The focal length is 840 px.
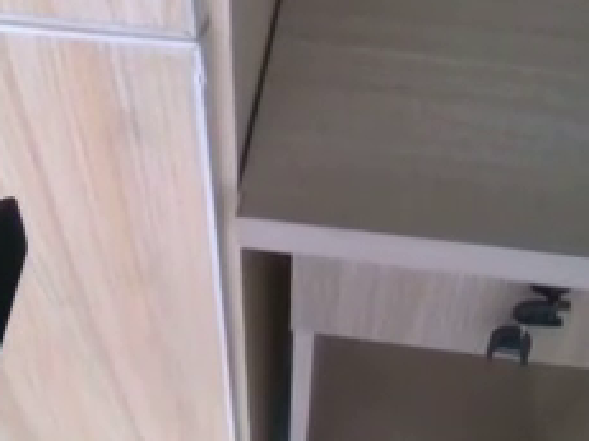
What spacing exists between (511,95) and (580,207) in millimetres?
80

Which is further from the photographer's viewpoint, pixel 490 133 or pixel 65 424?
pixel 65 424

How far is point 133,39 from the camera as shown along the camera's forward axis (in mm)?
341

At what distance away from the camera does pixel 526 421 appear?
966 millimetres

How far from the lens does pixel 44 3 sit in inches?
13.09

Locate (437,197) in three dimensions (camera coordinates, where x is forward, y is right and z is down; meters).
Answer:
(0.436, 0.071, -0.010)

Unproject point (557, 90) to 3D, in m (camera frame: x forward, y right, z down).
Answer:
(0.482, 0.145, -0.071)

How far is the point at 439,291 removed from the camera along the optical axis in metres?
0.474

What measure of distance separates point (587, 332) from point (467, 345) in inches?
2.72

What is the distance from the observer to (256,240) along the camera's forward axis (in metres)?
0.437

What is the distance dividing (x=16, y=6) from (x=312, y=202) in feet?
0.557

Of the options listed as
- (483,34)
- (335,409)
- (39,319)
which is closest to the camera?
(483,34)

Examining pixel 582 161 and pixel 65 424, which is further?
pixel 65 424

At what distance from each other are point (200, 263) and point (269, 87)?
105mm

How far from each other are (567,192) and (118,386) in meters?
0.355

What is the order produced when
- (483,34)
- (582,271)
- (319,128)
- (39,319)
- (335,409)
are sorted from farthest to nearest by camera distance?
1. (335,409)
2. (39,319)
3. (483,34)
4. (319,128)
5. (582,271)

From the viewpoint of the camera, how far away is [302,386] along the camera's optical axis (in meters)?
0.650

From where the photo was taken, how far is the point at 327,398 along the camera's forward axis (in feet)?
3.163

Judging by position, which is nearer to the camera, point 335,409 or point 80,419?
point 80,419

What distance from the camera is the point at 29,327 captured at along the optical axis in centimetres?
56.5

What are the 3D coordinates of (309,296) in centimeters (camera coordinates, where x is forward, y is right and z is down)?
(50.7, 0.8, 4.7)

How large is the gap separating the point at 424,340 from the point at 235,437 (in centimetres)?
23.7

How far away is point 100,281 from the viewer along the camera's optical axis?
50.3 cm
